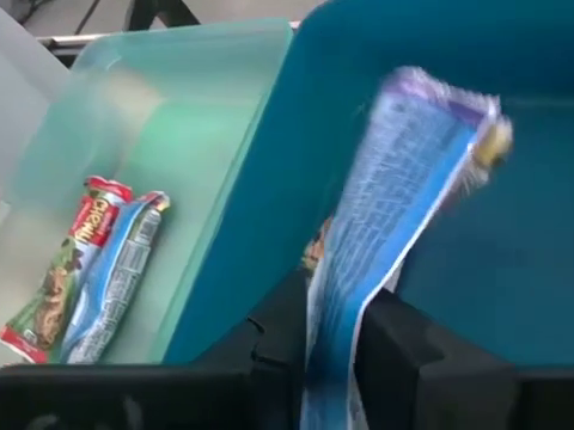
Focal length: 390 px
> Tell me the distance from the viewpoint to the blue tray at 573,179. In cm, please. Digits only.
16.8
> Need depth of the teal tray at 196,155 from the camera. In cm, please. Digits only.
28.4
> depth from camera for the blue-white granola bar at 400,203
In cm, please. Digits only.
8.2
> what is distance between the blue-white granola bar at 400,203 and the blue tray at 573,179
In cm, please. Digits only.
13.4
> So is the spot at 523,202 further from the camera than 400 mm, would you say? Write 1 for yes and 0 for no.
0
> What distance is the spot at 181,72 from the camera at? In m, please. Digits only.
0.295
